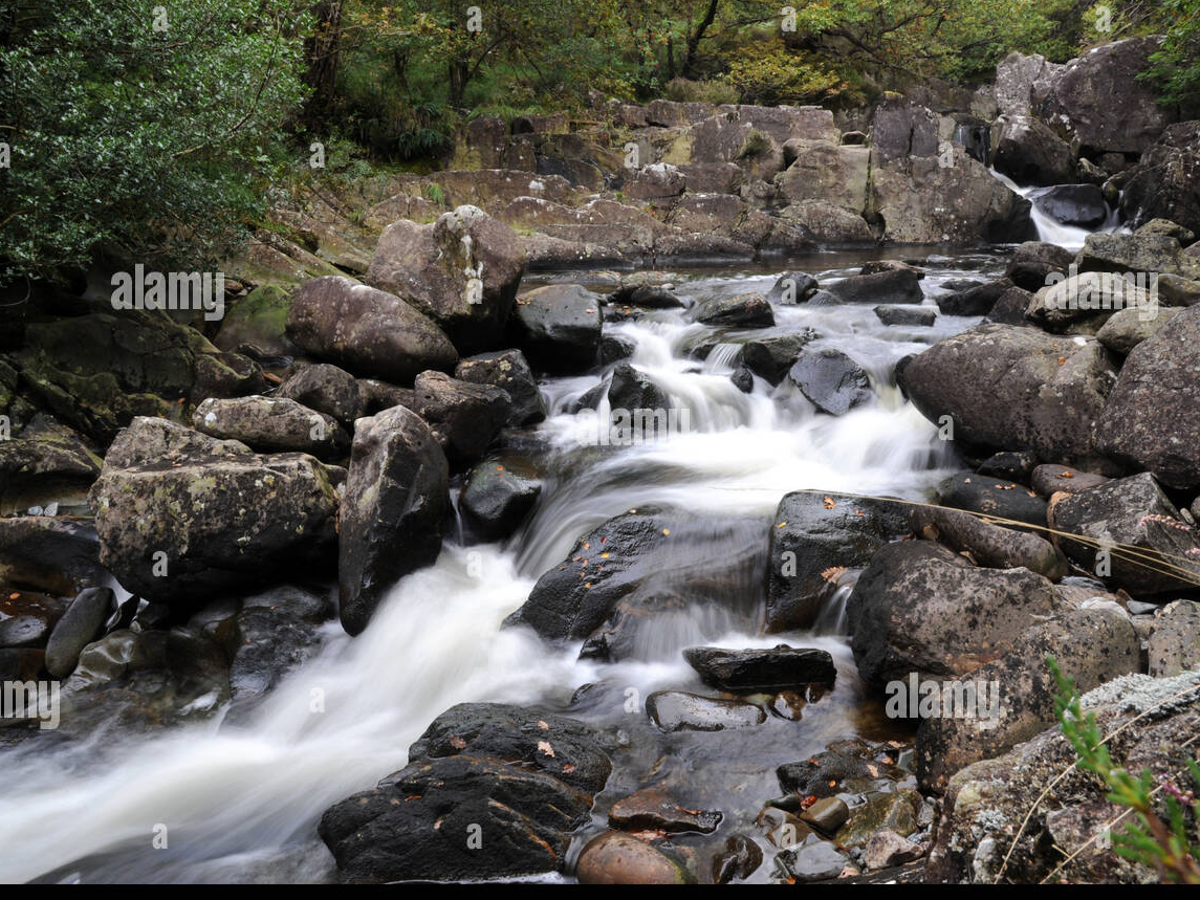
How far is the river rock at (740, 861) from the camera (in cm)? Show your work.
Endpoints: (712, 858), (763, 858)
Physical size ≈ 25.7 cm
Apparent size = 763 − 712 = 51 px
Focal length ≈ 800 px
Distance from the camera = focal length × physical size ÷ apparent size = 800 × 25.7 ÷ 51 = 403.1 cm
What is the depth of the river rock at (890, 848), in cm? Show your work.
Endpoints: (863, 859), (923, 846)
Physical size ≈ 29.9 cm
Apparent size = √((923 − 863)² + (859 − 846)²) = 61 px
Distance from the camera = focal length × physical size ÷ apparent size = 800 × 29.9 ÷ 61 = 392.1 cm
